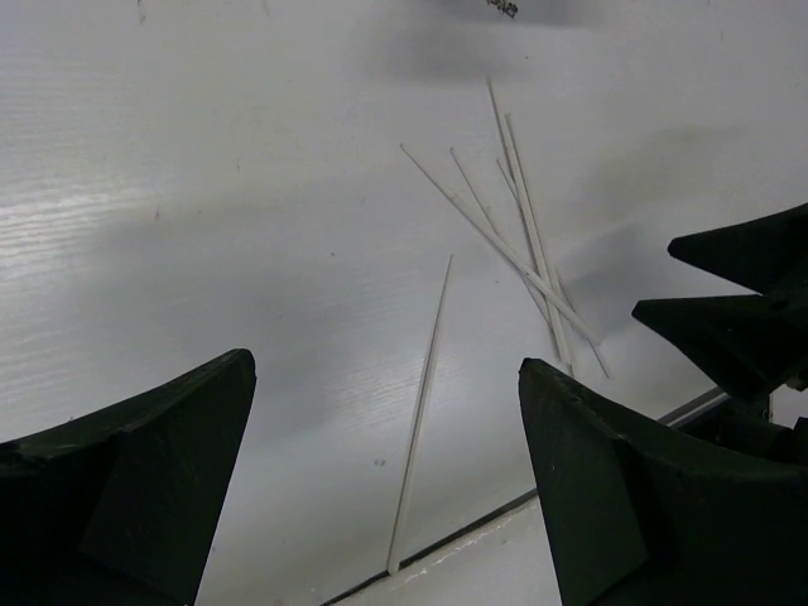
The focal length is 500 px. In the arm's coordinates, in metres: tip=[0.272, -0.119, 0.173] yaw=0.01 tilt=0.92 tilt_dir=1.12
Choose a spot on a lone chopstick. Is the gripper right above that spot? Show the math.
Lone chopstick: at (423, 405)
Spot straight below the gripper: (252, 313)
Error right in the picture ~ 0.121 m
Error up in the picture ~ -0.072 m
Picture right, in the arm's axes = (cos(yaw), sin(yaw)) = (cos(0.01), sin(0.01)) = (1.000, 0.010)
Picture up, in the arm's axes = (-sin(yaw), cos(yaw)) = (-0.010, 1.000)
Move = error right * picture right + error up * picture up = 0.121 * (1.000, 0.010) + (-0.072) * (-0.010, 1.000) = (0.122, -0.071) m
Goal = tip + move = (0.272, -0.119) + (0.122, -0.071) = (0.394, -0.190) m
Length of the move = sqrt(0.122**2 + (-0.071)**2) = 0.141 m
Lined up (within 0.02 m)? 0.141 >= 0.02, so no
